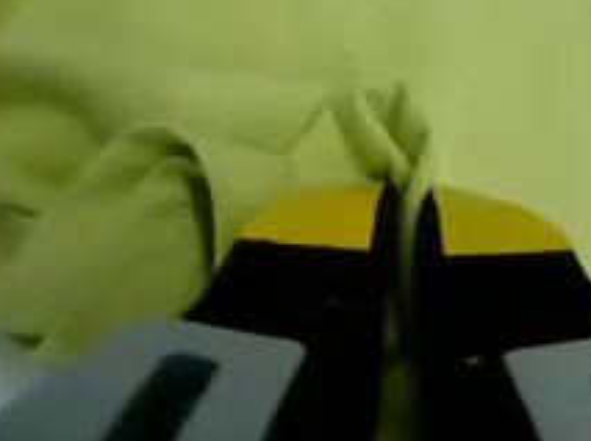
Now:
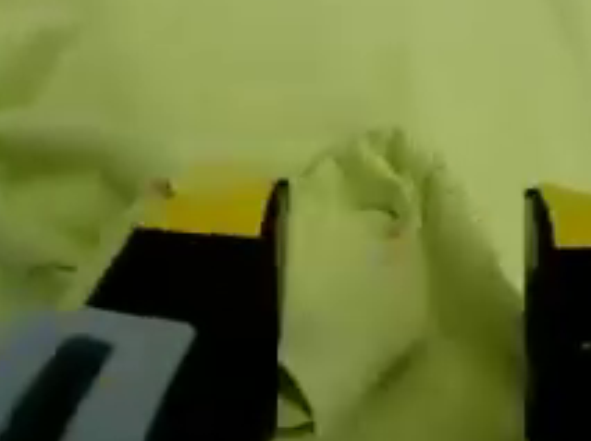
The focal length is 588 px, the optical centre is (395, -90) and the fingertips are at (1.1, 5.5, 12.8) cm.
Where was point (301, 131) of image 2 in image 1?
[302, 75]
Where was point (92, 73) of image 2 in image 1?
out of view
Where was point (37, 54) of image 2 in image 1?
out of view
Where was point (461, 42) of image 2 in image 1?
out of view
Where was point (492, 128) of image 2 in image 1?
[508, 96]
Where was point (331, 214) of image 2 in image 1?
[327, 178]
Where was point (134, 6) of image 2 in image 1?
out of view
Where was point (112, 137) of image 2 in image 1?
[94, 69]
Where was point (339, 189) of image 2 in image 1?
[337, 149]
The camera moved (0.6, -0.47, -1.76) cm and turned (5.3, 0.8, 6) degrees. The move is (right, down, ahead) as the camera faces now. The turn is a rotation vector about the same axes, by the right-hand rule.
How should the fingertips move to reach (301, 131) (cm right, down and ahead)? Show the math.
In image 1: (302, 75)
Lens distortion: too large to triangulate
Depth: about 15.3 cm
Right of the camera: about -2.6 cm
Down from the camera: about 6.1 cm
From the fingertips = (right, down, depth) - fingertips = (-2.6, 6.1, 15.3) - (1.1, 5.5, 12.8) = (-3.7, 0.6, 2.5) cm
Between the fingers? no
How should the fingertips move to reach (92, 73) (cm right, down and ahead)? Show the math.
In image 1: out of view, so can't triangulate
Depth: about 14.5 cm
Right of the camera: about -8.5 cm
Down from the camera: about 4.6 cm
From the fingertips = (right, down, depth) - fingertips = (-8.5, 4.6, 14.5) - (1.1, 5.5, 12.8) = (-9.6, -0.9, 1.7) cm
Between the fingers? no
